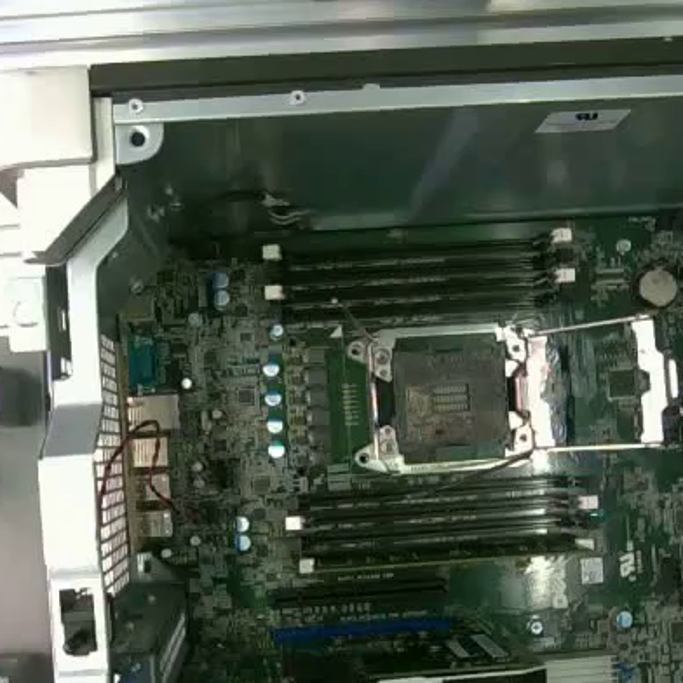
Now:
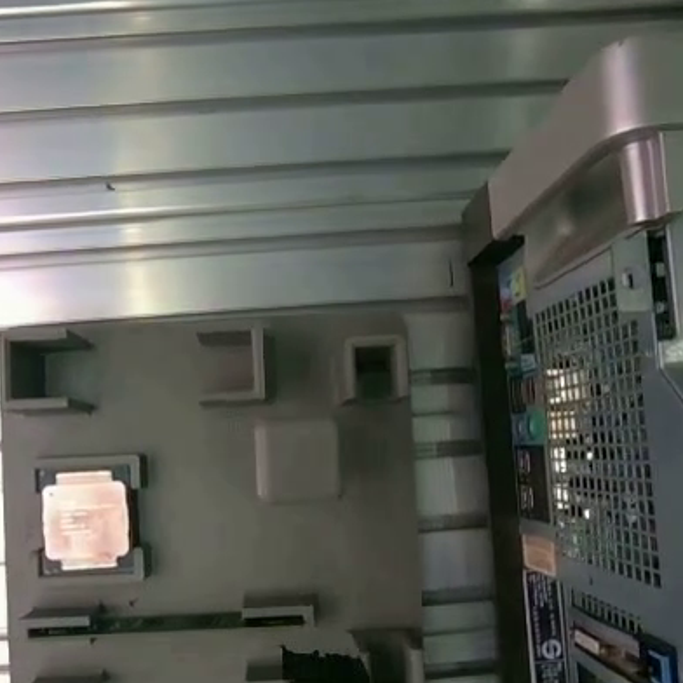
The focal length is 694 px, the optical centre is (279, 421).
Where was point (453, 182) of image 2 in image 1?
hidden
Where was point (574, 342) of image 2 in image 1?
hidden
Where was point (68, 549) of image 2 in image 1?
out of view
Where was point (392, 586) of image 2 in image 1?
[21, 610]
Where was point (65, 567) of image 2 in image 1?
out of view
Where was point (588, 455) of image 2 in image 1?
hidden
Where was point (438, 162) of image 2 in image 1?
hidden
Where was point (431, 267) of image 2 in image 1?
hidden
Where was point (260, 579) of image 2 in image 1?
out of view
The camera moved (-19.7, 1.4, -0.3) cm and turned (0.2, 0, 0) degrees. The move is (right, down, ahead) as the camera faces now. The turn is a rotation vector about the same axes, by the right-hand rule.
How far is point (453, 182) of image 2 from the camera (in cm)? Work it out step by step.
In image 1: hidden, so can't triangulate
Depth ≈ 38.1 cm
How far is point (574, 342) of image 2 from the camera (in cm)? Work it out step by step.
In image 1: hidden, so can't triangulate
Depth ≈ 28.3 cm
